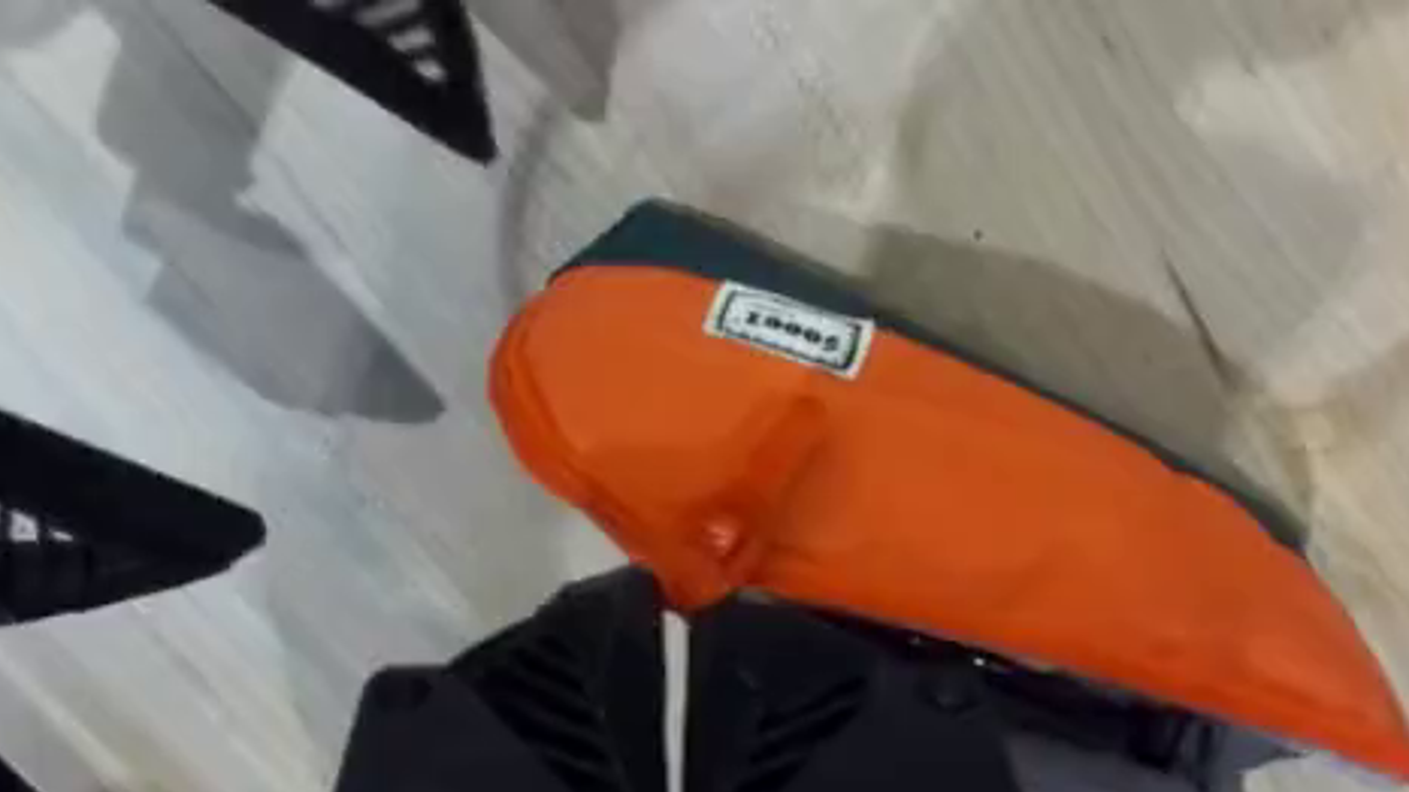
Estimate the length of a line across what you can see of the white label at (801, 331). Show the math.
Physical span ≈ 3.7 cm
Edge pixels: (713, 303), (866, 353)
Span in the image = √((866 - 713)² + (353 - 303)²) = 161 px
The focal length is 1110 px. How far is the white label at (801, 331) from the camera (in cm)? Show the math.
Distance from the camera = focal length × physical span / span in the image = 1110 × 3.7 / 161 = 25.5 cm
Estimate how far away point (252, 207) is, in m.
0.315
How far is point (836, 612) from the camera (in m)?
0.227
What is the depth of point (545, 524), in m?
0.344
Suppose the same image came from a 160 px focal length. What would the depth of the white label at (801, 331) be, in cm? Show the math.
Distance from the camera = focal length × physical span / span in the image = 160 × 3.7 / 161 = 3.7 cm
